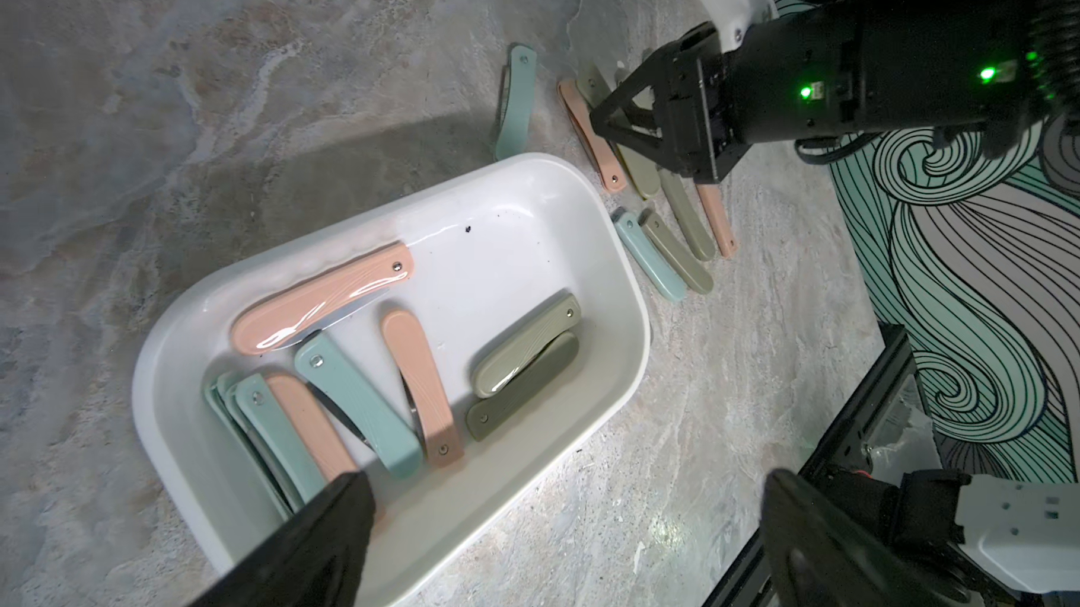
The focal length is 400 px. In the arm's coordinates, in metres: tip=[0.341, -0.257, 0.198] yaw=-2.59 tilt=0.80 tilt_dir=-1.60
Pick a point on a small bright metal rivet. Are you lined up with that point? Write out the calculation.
Small bright metal rivet: pixel (398, 265)
Spot straight below the gripper: (421, 394)
Error right in the picture ≈ -0.019 m
Error up in the picture ≈ 0.076 m
Picture right, in the arm's axes = (cos(yaw), sin(yaw)) = (cos(-2.59), sin(-2.59)) = (-0.852, -0.524)
Picture up, in the arm's axes = (-sin(yaw), cos(yaw)) = (0.524, -0.852)
Move = error right × picture right + error up × picture up = -0.019 × (-0.852, -0.524) + 0.076 × (0.524, -0.852) = (0.056, -0.055) m
New position = tip + move = (0.341, -0.257) + (0.056, -0.055) = (0.397, -0.312) m
Length of the move = √(0.056² + (-0.055)²) = 0.078 m
Lined up (within 0.02 m)? 0.078 ≥ 0.02, so no
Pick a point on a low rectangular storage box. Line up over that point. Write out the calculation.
Low rectangular storage box: pixel (510, 245)
Spot straight below the gripper: (421, 394)
Error right in the picture ≈ 0.060 m
Error up in the picture ≈ 0.097 m
Picture right, in the arm's axes = (cos(yaw), sin(yaw)) = (cos(-2.59), sin(-2.59)) = (-0.852, -0.524)
Picture up, in the arm's axes = (-sin(yaw), cos(yaw)) = (0.524, -0.852)
Move = error right × picture right + error up × picture up = 0.060 × (-0.852, -0.524) + 0.097 × (0.524, -0.852) = (0.000, -0.114) m
New position = tip + move = (0.341, -0.257) + (0.000, -0.114) = (0.341, -0.371) m
Length of the move = √(0.000² + (-0.114)²) = 0.114 m
Already lined up (within 0.02 m)? 0.114 ≥ 0.02, so no
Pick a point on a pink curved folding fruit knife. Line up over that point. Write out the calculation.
Pink curved folding fruit knife: pixel (319, 302)
Spot straight below the gripper: (421, 394)
Error right in the picture ≈ -0.060 m
Error up in the picture ≈ 0.052 m
Picture right, in the arm's axes = (cos(yaw), sin(yaw)) = (cos(-2.59), sin(-2.59)) = (-0.852, -0.524)
Picture up, in the arm's axes = (-sin(yaw), cos(yaw)) = (0.524, -0.852)
Move = error right × picture right + error up × picture up = -0.060 × (-0.852, -0.524) + 0.052 × (0.524, -0.852) = (0.078, -0.013) m
New position = tip + move = (0.341, -0.257) + (0.078, -0.013) = (0.419, -0.270) m
Length of the move = √(0.078² + (-0.013)²) = 0.079 m
Already lined up (within 0.02 m)? 0.079 ≥ 0.02, so no
